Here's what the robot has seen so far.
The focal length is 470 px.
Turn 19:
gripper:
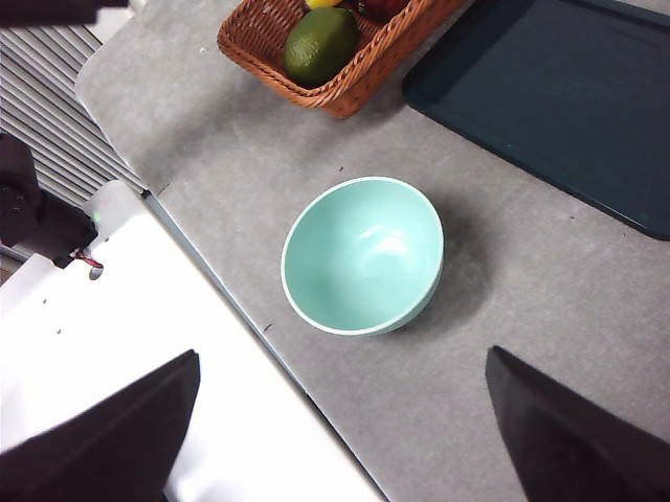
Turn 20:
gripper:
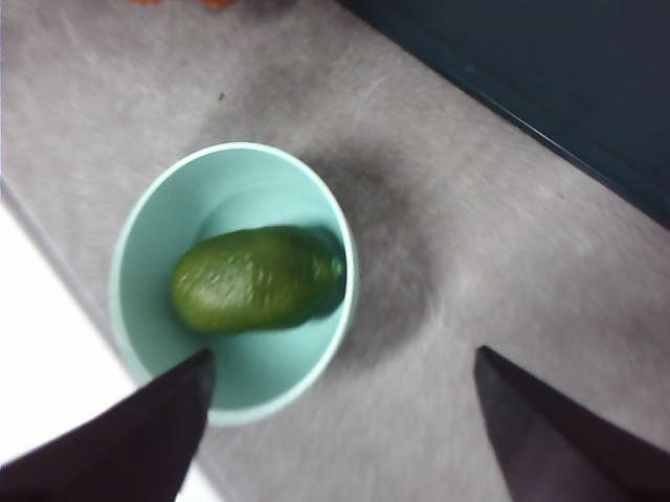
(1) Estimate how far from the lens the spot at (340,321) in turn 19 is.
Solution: About 32.8 cm
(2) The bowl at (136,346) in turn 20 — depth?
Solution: About 21.3 cm
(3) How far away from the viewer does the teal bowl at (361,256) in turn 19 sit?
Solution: About 37.9 cm
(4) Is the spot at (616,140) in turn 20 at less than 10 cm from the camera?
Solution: Nope
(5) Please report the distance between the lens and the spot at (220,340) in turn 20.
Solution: About 24.6 cm
